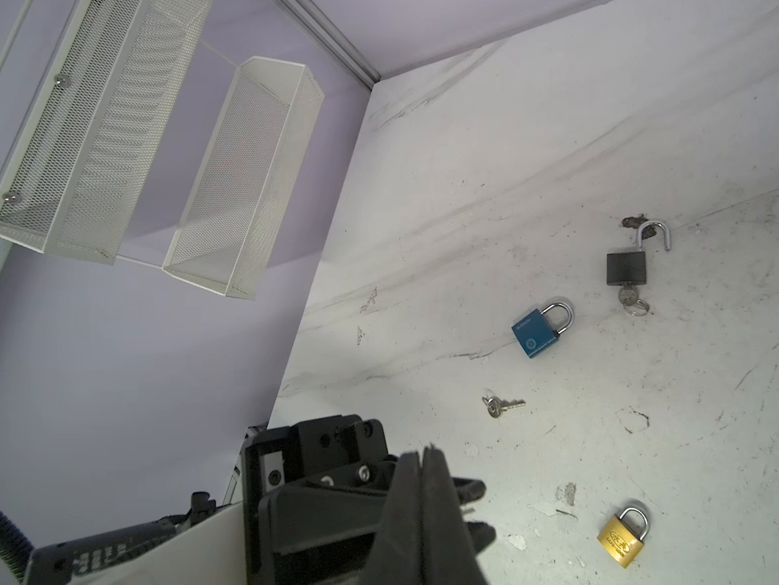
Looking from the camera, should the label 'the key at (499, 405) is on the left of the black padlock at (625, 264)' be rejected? No.
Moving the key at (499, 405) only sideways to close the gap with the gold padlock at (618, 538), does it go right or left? Right.
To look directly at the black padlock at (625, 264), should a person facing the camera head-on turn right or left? Left.
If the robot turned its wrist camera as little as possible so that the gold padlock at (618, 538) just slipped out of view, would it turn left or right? Left.
